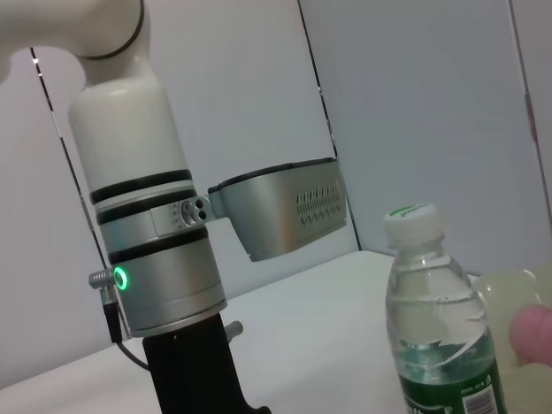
From the camera, how far is the pink peach? Round it. Spell it out. Sixteen inches
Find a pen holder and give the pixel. Not in view
